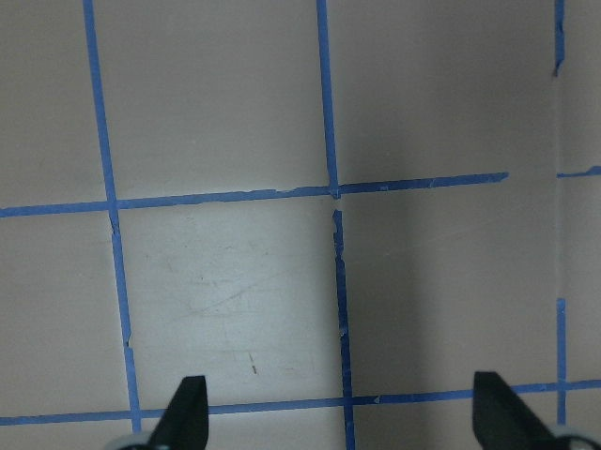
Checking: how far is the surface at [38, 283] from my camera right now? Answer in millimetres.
481
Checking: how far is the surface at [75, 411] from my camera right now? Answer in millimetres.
496
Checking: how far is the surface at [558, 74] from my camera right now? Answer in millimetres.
457
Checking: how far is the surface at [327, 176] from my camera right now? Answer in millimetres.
468
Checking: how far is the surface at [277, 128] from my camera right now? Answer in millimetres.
463
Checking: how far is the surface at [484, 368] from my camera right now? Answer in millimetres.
491
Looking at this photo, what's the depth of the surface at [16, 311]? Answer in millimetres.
484
